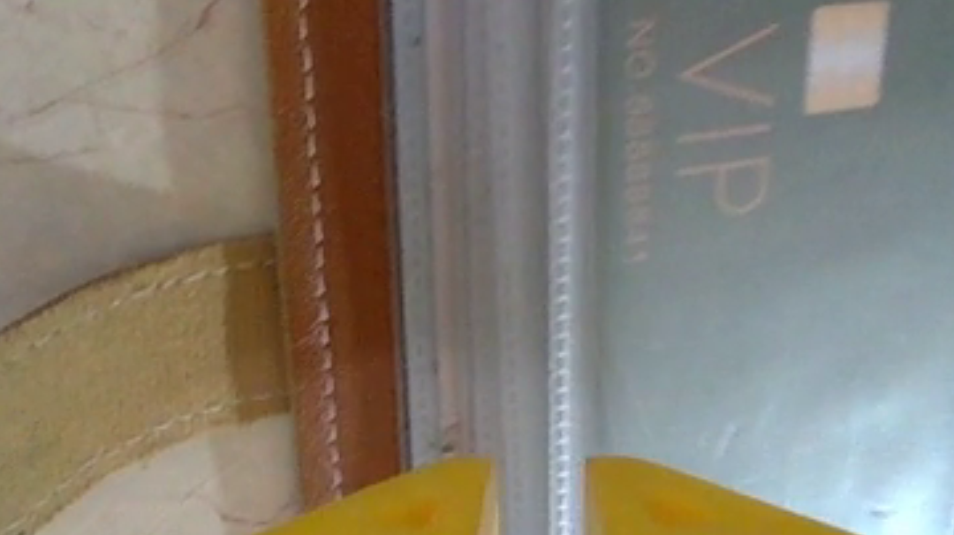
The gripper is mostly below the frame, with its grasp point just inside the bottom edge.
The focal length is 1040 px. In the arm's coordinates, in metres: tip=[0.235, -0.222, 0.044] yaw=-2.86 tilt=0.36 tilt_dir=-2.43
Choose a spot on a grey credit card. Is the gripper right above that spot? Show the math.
Grey credit card: at (822, 173)
Spot straight below the gripper: (485, 404)
Error right in the image ≈ 0.036 m
Error up in the image ≈ 0.023 m
Image right, in the arm's axes = (cos(yaw), sin(yaw)) = (cos(-2.86), sin(-2.86)) = (-0.961, -0.278)
Image up, in the arm's axes = (-sin(yaw), cos(yaw)) = (0.278, -0.961)
Move = error right × image right + error up × image up = 0.036 × (-0.961, -0.278) + 0.023 × (0.278, -0.961) = (-0.028, -0.032) m
New position = tip + move = (0.235, -0.222) + (-0.028, -0.032) = (0.207, -0.254) m
Length of the move = √((-0.028)² + (-0.032)²) = 0.043 m
Lined up (within 0.02 m)? 0.043 ≥ 0.02, so no
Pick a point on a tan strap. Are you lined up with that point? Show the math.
Tan strap: at (157, 353)
Spot straight below the gripper: (485, 404)
Error right in the image ≈ -0.032 m
Error up in the image ≈ 0.006 m
Image right, in the arm's axes = (cos(yaw), sin(yaw)) = (cos(-2.86), sin(-2.86)) = (-0.961, -0.278)
Image up, in the arm's axes = (-sin(yaw), cos(yaw)) = (0.278, -0.961)
Move = error right × image right + error up × image up = -0.032 × (-0.961, -0.278) + 0.006 × (0.278, -0.961) = (0.032, 0.003) m
New position = tip + move = (0.235, -0.222) + (0.032, 0.003) = (0.267, -0.219) m
Length of the move = √(0.032² + 0.003²) = 0.032 m
Lined up (within 0.02 m)? 0.032 ≥ 0.02, so no
